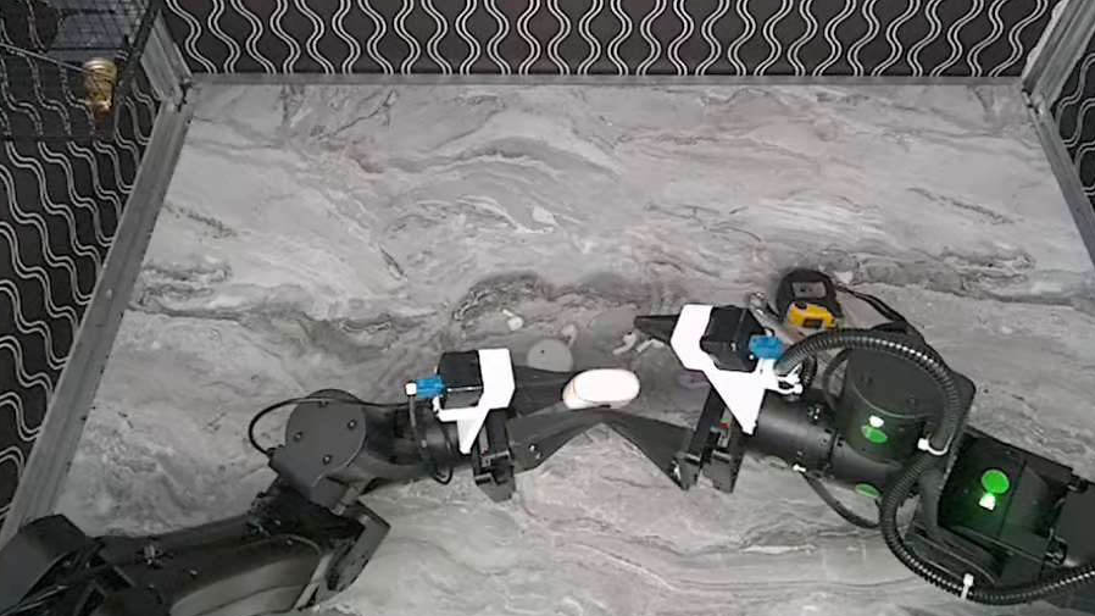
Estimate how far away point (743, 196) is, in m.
1.12
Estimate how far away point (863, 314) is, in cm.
100.9
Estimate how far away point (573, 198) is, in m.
1.11
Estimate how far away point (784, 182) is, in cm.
112.8
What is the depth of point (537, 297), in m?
1.02
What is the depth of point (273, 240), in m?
1.07
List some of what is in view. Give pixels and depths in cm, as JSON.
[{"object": "brass object in basket", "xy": [95, 68], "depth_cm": 83.8}]
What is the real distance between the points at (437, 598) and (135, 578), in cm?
40.2
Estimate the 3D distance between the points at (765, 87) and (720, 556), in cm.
62.9
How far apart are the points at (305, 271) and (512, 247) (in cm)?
23.9
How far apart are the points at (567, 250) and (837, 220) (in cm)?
32.7
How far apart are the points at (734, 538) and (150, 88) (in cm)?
93.8
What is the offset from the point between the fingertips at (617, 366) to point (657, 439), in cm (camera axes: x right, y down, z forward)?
2.2, 3.5, -6.2
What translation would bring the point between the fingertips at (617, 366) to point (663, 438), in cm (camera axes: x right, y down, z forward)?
2.6, 3.4, -6.4
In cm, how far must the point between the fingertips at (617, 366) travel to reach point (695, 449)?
9.6
